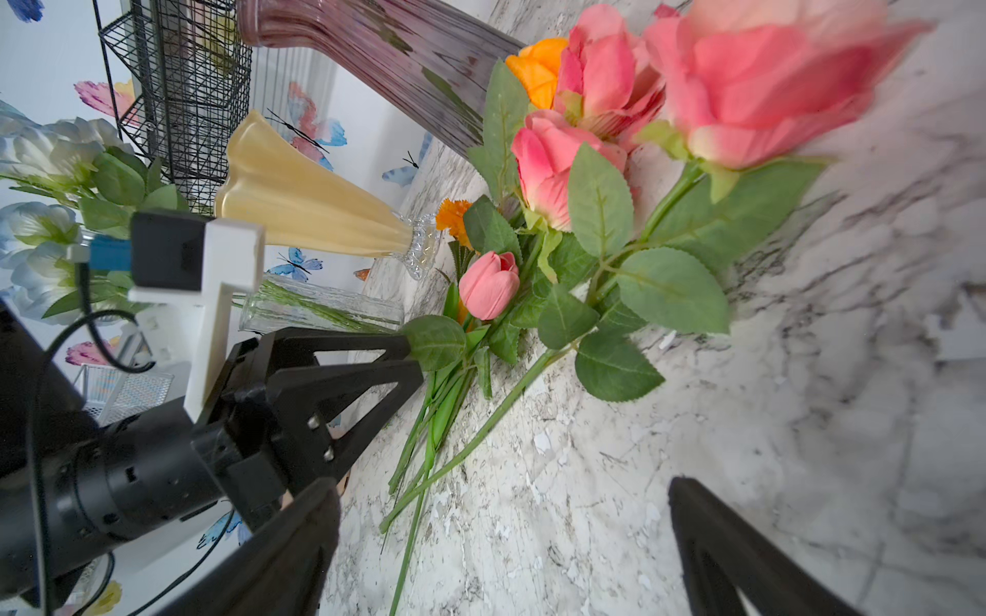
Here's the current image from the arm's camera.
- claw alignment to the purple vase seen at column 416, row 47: left: 6 centimeters and up: 13 centimeters
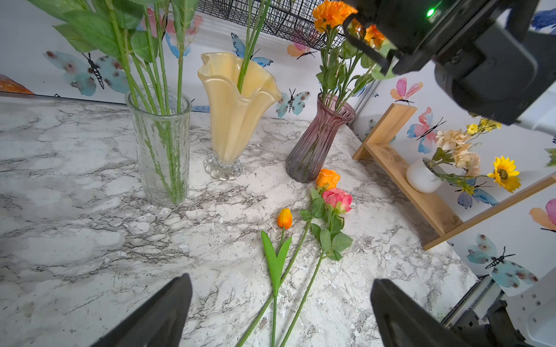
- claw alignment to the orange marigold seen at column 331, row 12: right: 10 centimeters and up: 18 centimeters
